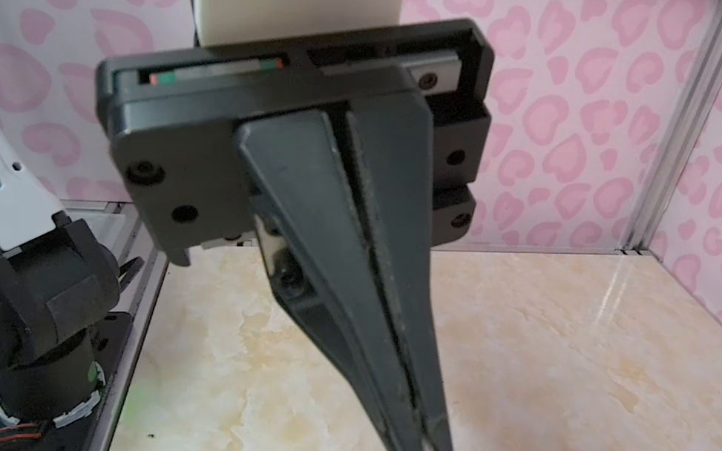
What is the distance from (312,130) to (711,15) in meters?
0.79

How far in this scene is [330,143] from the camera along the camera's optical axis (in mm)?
116

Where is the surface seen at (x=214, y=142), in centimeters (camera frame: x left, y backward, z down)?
(3.2, -12.2, -1.7)

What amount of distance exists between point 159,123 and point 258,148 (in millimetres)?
21

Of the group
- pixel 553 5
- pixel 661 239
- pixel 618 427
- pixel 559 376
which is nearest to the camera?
pixel 618 427

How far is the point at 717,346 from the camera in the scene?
0.58 meters

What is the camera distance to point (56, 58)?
2.094ft

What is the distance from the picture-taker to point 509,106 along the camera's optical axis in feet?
2.31

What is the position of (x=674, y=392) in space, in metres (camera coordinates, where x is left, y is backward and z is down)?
(-0.351, -0.505, 0.175)

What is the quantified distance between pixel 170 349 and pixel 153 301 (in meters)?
0.08

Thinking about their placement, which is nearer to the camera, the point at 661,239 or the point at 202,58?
the point at 202,58

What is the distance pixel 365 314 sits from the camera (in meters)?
0.11

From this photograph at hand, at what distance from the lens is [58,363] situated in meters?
0.40

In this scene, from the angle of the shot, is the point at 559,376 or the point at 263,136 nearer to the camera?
the point at 263,136

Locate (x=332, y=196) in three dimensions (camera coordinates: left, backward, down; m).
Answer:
(0.005, -0.113, -0.006)

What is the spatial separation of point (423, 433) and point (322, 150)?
2.43 inches

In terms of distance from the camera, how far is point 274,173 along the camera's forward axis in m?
0.11

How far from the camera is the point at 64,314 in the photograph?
36.8cm

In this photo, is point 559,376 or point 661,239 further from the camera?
point 661,239

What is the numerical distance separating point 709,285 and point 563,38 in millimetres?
401

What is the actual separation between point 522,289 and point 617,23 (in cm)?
37.2

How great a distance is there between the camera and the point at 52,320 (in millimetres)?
361

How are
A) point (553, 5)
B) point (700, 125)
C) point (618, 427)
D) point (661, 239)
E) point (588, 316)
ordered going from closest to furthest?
1. point (618, 427)
2. point (588, 316)
3. point (553, 5)
4. point (700, 125)
5. point (661, 239)
